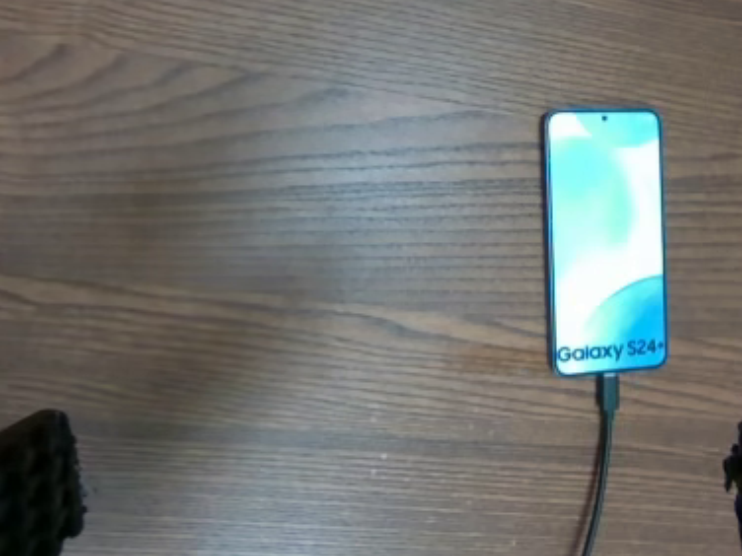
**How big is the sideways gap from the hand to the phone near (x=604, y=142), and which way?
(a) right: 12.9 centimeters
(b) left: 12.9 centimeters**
(a) right: 12.9 centimeters

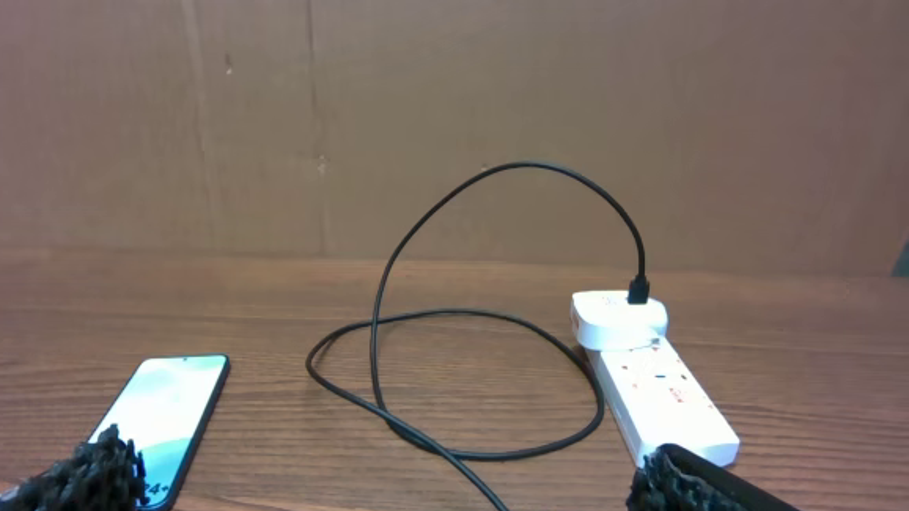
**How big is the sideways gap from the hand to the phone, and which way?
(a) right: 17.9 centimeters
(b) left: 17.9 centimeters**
(b) left: 17.9 centimeters

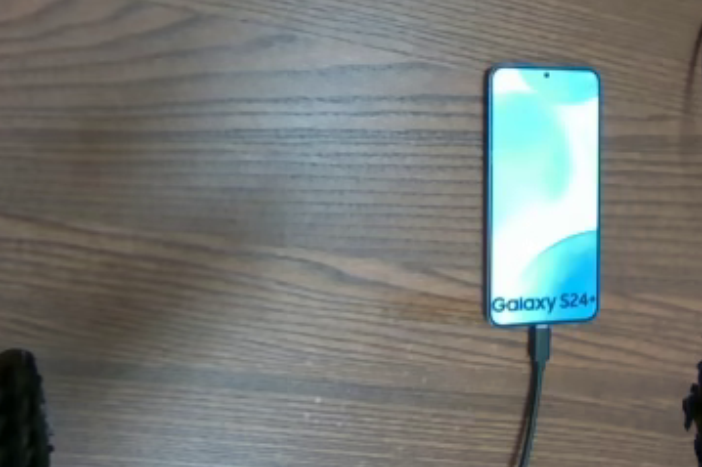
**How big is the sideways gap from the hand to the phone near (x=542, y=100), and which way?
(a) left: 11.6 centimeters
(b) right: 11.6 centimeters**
(b) right: 11.6 centimeters

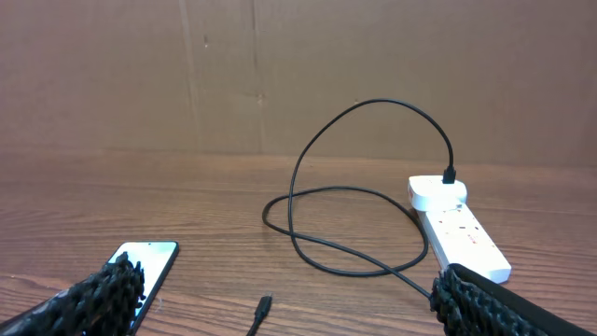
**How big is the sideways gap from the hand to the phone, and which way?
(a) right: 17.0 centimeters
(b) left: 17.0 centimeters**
(b) left: 17.0 centimeters

